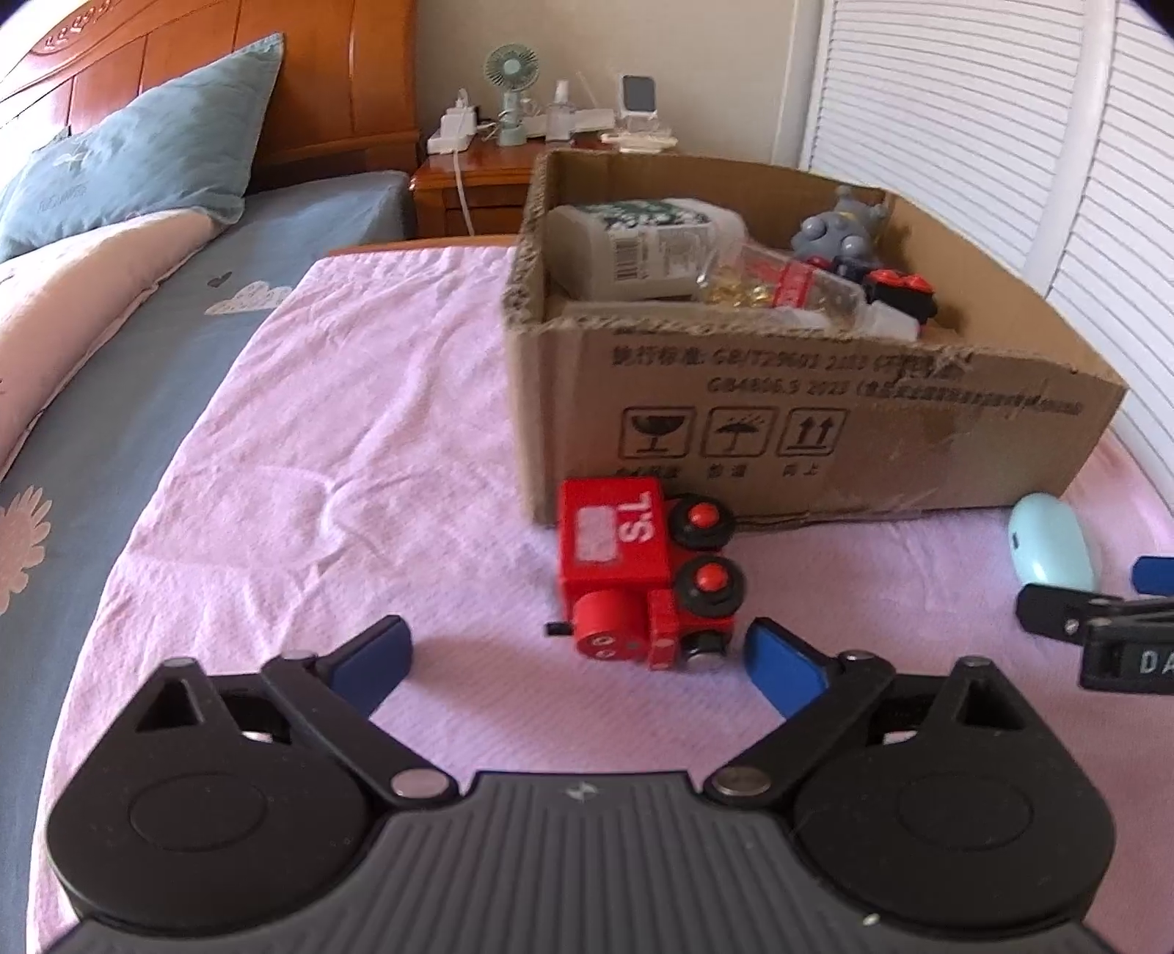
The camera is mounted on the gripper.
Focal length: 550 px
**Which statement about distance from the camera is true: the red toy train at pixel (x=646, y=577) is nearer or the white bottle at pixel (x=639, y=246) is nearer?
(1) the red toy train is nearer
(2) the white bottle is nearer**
1

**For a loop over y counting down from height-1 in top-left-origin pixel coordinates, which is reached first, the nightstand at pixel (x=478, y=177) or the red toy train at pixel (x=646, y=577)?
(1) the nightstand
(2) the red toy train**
2

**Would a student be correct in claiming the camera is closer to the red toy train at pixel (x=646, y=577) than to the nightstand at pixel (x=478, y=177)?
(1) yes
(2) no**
1

